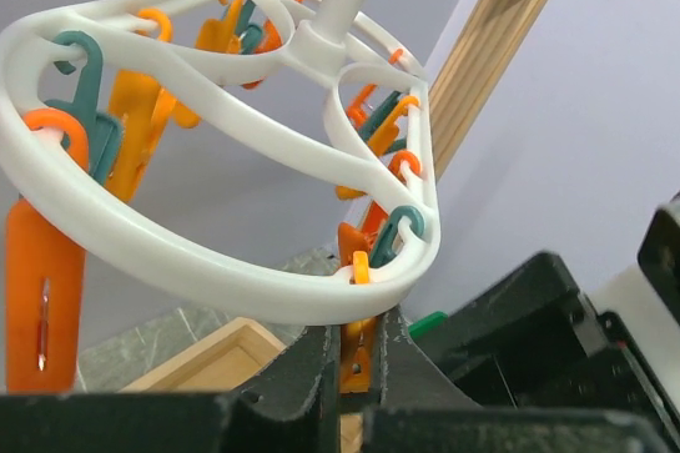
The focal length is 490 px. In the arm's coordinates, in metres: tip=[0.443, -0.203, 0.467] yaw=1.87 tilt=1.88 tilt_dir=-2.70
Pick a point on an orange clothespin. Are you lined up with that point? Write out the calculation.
Orange clothespin: pixel (45, 261)
Where the gripper would land if lowered straight down: (366, 307)
Error right in the picture ≈ -0.081 m
Error up in the picture ≈ -0.022 m (measured parallel to the ground, though from here the point appears above the landing spot)
Picture right, in the arm's axes = (cos(yaw), sin(yaw)) = (cos(1.87), sin(1.87)) = (-0.295, 0.956)
Picture up, in the arm's axes = (-sin(yaw), cos(yaw)) = (-0.956, -0.295)
Move = error right × picture right + error up × picture up = -0.081 × (-0.295, 0.956) + (-0.022) × (-0.956, -0.295) = (0.045, -0.071) m
New position = tip + move = (0.443, -0.203) + (0.045, -0.071) = (0.488, -0.274) m
Distance to move = √(0.045² + (-0.071)²) = 0.084 m
Lined up (within 0.02 m)? 0.084 ≥ 0.02, so no
